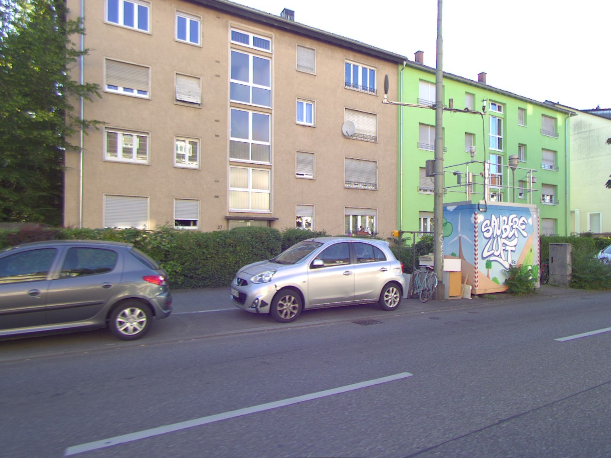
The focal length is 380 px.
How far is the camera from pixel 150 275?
5.95 m

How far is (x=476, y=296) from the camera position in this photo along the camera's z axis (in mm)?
9322

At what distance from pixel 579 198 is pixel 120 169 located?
42.7 m

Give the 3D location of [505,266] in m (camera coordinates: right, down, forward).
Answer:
(5.60, 1.00, 10.20)

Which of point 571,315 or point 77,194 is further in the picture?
point 77,194

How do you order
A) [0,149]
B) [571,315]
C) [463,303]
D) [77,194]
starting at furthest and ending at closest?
[77,194]
[0,149]
[463,303]
[571,315]

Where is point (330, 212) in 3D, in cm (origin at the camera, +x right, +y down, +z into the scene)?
(141, -88, 2091)

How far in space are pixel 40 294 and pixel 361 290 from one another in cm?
529

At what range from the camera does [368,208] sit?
73.0 feet

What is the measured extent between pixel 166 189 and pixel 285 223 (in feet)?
19.2

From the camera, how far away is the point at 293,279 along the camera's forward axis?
699 centimetres

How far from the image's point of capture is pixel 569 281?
1176 centimetres

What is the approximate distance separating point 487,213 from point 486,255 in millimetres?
1097

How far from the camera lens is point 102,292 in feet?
18.3

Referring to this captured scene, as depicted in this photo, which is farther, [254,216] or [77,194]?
[254,216]

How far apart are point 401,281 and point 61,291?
629cm

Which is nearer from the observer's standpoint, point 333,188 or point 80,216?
point 80,216

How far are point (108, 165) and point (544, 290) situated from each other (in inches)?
656

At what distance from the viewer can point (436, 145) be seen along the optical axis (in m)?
9.33

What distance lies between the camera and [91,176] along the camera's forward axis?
52.1 ft

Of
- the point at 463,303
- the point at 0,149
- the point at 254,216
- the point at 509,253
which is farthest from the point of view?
the point at 254,216

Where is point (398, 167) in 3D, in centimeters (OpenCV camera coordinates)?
(574, -364, 2282)

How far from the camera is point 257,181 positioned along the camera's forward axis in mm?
21125
